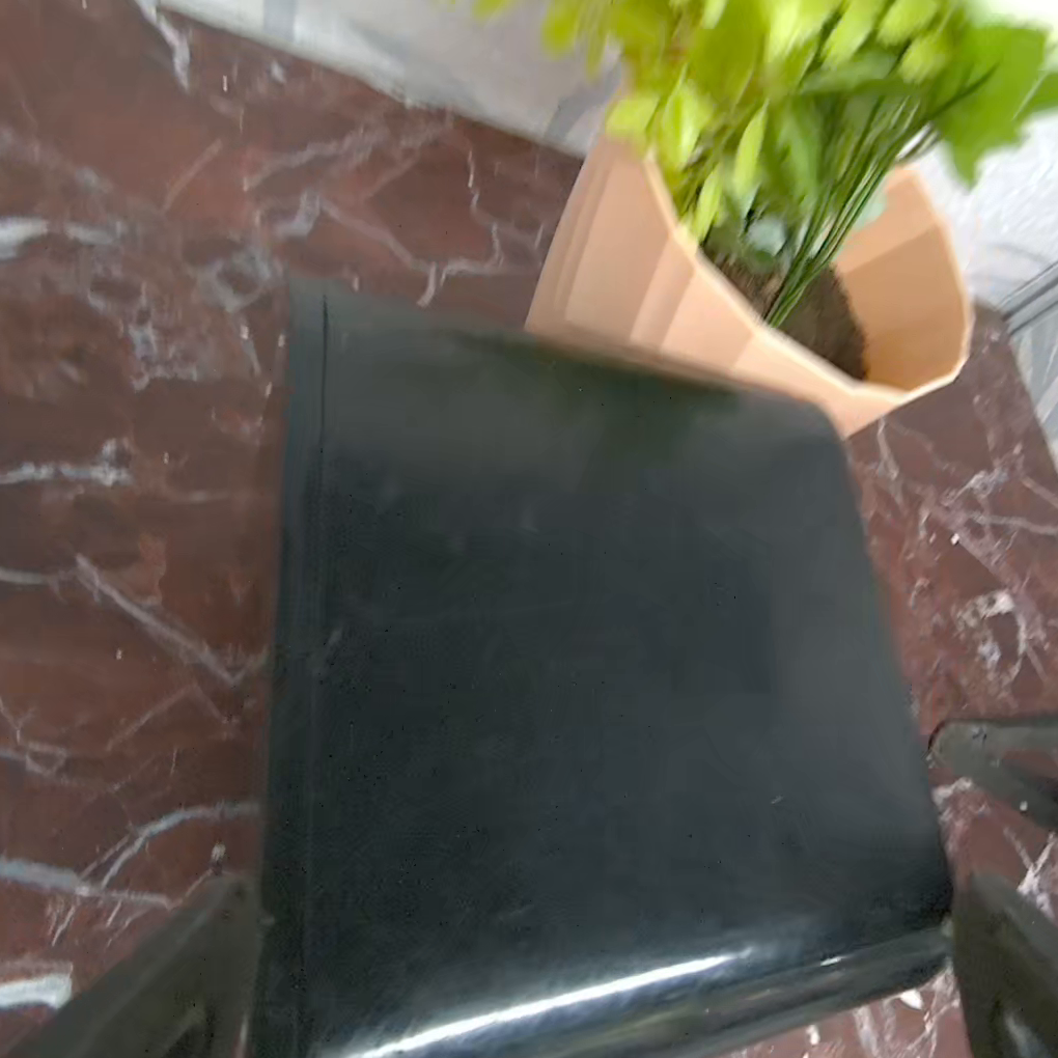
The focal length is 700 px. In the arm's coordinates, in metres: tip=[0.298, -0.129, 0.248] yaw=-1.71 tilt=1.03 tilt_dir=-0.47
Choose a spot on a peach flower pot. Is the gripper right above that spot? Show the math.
Peach flower pot: pixel (629, 296)
Spot straight below the gripper: (467, 908)
Error right in the picture ≈ 0.065 m
Error up in the picture ≈ 0.213 m
Picture right, in the arm's axes = (cos(yaw), sin(yaw)) = (cos(-1.71), sin(-1.71)) = (-0.139, -0.990)
Picture up, in the arm's axes = (-sin(yaw), cos(yaw)) = (0.990, -0.139)
Move = error right · picture right + error up · picture up = 0.065 · (-0.139, -0.990) + 0.213 · (0.990, -0.139) = (0.202, -0.094) m
Target = tip + move = (0.298, -0.129) + (0.202, -0.094) = (0.500, -0.223) m
Distance to move = √(0.202² + (-0.094)²) = 0.223 m
Lined up (within 0.02 m)? 0.223 ≥ 0.02, so no
